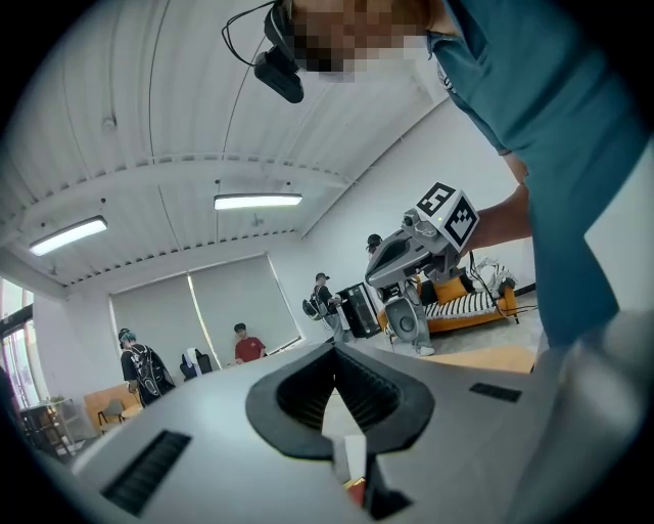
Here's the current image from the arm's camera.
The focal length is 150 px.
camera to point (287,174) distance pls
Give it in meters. Around 1.8 m.
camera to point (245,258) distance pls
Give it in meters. Around 3.2 m.
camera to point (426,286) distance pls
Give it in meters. Around 2.0 m.
